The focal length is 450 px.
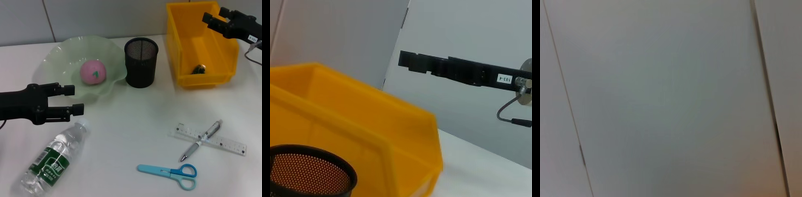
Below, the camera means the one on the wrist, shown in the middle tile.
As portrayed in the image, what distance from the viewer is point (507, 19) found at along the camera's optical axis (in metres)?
0.90

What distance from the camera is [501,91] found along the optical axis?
0.94 meters

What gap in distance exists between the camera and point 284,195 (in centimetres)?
34.4

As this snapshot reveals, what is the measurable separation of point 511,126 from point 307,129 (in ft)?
1.89

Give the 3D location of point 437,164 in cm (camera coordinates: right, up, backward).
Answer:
(4.6, -8.4, -57.0)

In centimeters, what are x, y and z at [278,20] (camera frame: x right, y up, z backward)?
(-14.6, 9.4, -55.9)

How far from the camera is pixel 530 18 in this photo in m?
0.89

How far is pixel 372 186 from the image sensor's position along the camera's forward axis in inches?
18.19

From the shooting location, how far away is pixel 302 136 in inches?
19.17

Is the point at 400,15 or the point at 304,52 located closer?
the point at 304,52

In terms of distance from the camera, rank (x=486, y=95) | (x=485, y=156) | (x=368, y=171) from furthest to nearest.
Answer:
(x=486, y=95) → (x=485, y=156) → (x=368, y=171)

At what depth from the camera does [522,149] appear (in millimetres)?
958

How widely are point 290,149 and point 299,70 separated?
0.19 meters

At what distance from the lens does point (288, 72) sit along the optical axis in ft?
1.85

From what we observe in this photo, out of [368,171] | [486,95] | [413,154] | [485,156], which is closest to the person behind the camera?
[368,171]

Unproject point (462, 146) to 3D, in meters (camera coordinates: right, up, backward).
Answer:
(0.117, -0.093, -0.850)

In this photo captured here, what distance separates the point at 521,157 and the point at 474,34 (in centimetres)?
28.6

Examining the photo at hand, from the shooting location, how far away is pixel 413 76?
3.130ft

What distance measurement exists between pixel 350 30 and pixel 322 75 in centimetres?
14.6

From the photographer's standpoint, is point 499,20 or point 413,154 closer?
point 413,154

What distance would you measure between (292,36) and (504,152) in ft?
1.82

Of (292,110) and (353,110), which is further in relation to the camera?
(353,110)

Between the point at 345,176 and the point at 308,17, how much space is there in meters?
0.28
